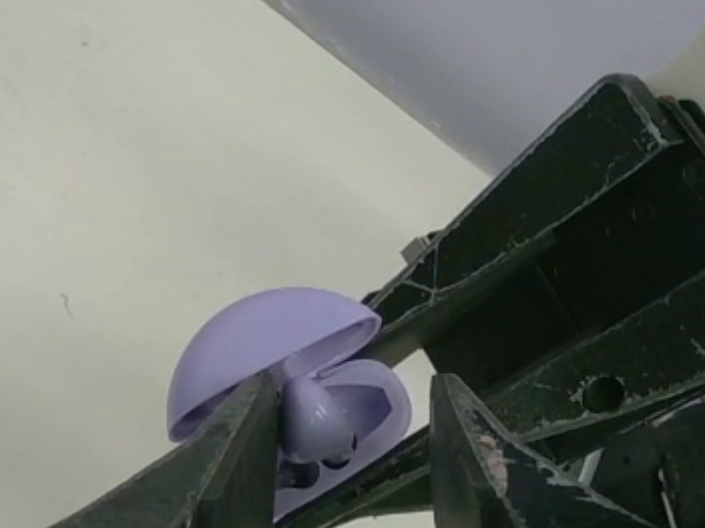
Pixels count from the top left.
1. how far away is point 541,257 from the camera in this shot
Around 0.198 metres
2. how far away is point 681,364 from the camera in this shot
Around 0.162 metres
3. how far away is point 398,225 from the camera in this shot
Around 0.643 metres
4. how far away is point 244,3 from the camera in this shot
Around 0.723 metres
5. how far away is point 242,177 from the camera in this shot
Around 0.603 metres
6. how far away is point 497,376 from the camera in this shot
Around 0.212 metres
